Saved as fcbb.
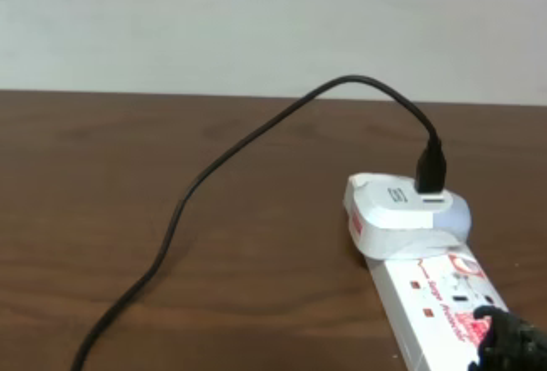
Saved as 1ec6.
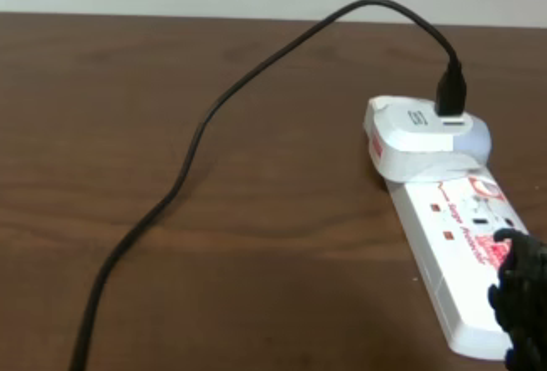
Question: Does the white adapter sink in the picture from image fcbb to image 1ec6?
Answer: no

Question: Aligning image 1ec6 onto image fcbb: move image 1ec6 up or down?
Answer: down

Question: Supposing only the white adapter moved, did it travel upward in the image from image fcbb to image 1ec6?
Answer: yes

